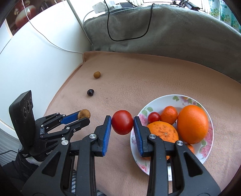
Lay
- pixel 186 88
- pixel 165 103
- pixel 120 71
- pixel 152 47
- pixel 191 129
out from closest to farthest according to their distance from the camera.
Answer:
pixel 191 129, pixel 165 103, pixel 186 88, pixel 152 47, pixel 120 71

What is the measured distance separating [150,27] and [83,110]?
0.953 feet

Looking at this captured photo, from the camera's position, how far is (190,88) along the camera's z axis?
207 mm

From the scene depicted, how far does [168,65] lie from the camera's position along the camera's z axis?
26.9 centimetres

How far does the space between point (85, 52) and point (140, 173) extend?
1.752 ft

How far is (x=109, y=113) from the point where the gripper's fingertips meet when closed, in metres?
0.12

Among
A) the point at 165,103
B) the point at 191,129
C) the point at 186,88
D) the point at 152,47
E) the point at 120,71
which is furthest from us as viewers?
the point at 120,71

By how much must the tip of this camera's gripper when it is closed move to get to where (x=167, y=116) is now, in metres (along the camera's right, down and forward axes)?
(0.086, 0.003, 0.026)

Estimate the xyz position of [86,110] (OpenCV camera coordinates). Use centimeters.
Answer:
(-7.4, 3.2, 18.8)

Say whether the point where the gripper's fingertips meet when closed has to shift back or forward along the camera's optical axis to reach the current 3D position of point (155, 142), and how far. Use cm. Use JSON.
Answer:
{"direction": "back", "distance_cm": 6.0}

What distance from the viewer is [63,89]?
38.7cm

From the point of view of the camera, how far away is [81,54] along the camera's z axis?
43.7cm

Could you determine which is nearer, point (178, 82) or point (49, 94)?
point (178, 82)

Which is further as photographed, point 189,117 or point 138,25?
point 138,25

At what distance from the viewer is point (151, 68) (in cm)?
28.8

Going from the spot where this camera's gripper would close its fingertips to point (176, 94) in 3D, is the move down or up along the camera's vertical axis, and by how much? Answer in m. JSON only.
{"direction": "up", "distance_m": 0.037}

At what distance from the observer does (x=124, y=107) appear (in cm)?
24.2

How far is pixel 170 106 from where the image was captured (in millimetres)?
168

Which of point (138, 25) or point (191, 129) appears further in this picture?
point (138, 25)

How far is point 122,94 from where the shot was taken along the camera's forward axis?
0.880 feet

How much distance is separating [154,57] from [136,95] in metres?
0.16

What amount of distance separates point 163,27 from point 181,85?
17.5 cm

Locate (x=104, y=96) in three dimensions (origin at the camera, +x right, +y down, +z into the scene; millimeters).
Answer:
(-53, 5, 285)

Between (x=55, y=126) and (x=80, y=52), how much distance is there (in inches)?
15.66

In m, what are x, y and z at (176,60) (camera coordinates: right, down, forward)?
(0.187, -0.116, 0.260)

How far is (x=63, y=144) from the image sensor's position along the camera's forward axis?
61 mm

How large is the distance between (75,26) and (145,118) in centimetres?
50.7
